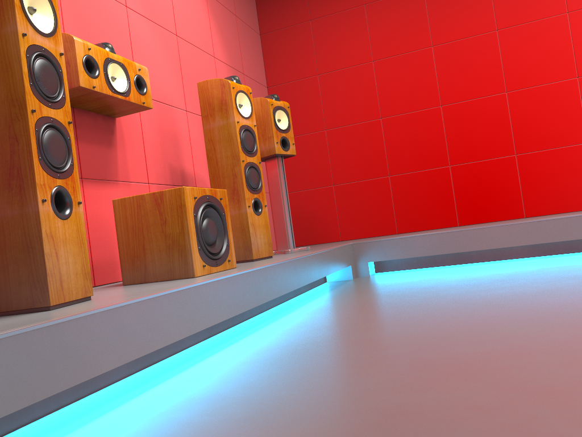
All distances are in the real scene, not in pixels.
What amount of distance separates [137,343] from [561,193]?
11.7 ft

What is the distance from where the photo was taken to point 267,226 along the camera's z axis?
9.43 feet

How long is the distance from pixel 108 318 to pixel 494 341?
102 centimetres

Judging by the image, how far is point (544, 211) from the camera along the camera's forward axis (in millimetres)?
3895

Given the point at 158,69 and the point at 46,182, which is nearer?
the point at 46,182

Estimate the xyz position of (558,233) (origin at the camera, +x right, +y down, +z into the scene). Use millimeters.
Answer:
(1674, 94, 3149)

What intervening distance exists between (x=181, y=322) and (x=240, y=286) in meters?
0.42

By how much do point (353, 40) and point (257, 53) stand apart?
34.2 inches

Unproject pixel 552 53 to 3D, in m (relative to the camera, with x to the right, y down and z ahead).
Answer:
(2.00, -1.26, 3.86)

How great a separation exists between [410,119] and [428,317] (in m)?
2.72

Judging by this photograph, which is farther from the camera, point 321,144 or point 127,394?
point 321,144

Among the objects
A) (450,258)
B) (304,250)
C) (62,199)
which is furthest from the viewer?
(450,258)

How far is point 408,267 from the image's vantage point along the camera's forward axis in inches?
145

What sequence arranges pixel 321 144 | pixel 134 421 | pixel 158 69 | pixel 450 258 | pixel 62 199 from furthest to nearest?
pixel 321 144 > pixel 450 258 > pixel 158 69 > pixel 62 199 > pixel 134 421

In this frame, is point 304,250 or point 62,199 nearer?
point 62,199

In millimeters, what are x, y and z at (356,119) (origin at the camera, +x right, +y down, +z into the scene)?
(573, -860, 4396)

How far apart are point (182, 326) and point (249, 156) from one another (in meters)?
1.45

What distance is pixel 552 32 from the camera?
3.85 metres

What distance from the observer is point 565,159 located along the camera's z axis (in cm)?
384

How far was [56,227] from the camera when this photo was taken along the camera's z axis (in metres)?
1.42

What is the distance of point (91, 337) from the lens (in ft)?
3.86

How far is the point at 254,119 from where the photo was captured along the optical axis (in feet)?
9.54

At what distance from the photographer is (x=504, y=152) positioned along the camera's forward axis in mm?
3984
